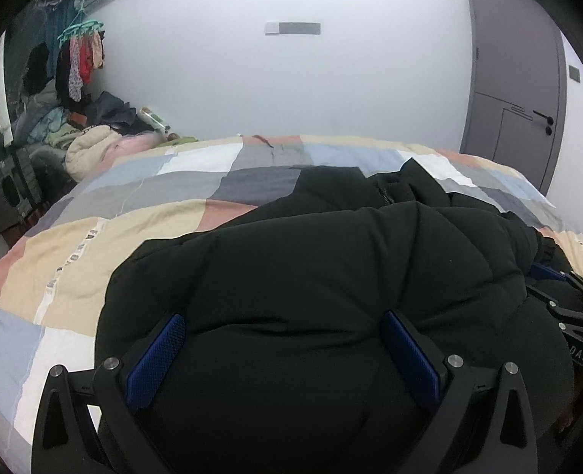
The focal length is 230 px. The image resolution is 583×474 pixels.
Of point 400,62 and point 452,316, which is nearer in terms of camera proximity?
point 452,316

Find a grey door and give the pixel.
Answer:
[516, 102]

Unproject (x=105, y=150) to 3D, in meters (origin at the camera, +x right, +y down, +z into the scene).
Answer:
(-1.111, -0.538, 1.012)

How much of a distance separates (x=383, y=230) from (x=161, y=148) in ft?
2.426

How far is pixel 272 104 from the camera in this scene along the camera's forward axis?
1361 millimetres

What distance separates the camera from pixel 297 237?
0.380ft

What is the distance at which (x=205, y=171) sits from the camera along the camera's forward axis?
18.04 inches

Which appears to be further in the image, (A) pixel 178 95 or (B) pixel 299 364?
(A) pixel 178 95

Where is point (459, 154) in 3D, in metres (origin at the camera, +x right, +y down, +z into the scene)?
(0.601, -0.299, 0.642)

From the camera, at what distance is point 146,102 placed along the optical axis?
4.019 feet

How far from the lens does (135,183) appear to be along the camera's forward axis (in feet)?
1.420

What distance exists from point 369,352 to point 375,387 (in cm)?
1.8

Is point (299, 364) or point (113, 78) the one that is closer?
point (299, 364)

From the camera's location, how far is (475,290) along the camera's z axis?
0.093 meters

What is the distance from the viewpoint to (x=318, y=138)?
640 mm

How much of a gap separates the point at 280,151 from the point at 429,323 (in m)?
0.516

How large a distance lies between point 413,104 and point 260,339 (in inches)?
71.82

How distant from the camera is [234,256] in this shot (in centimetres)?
11.0
